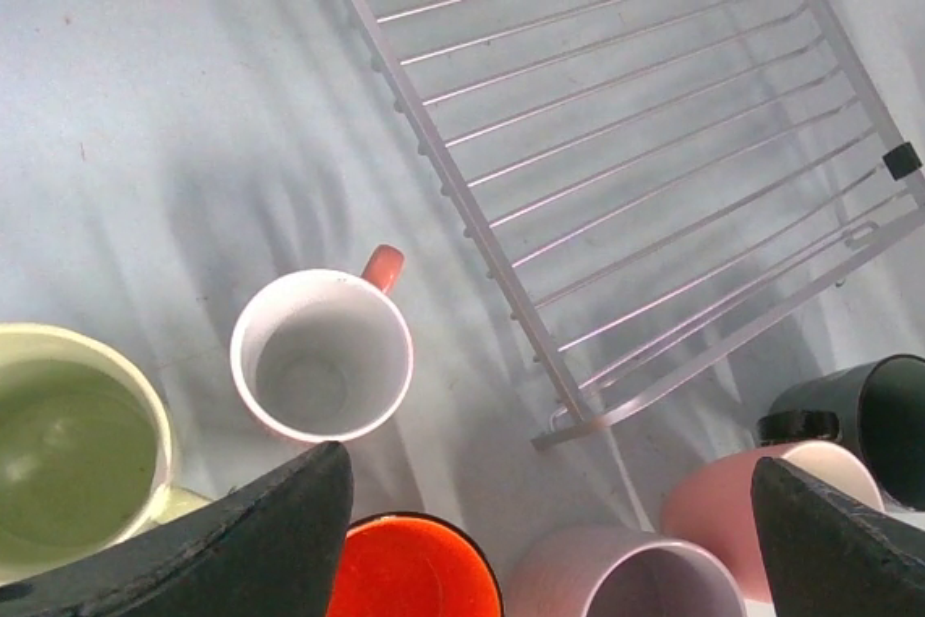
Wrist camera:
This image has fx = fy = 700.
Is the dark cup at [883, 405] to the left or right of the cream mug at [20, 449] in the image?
Right.
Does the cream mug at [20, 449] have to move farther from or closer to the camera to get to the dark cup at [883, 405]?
Farther.
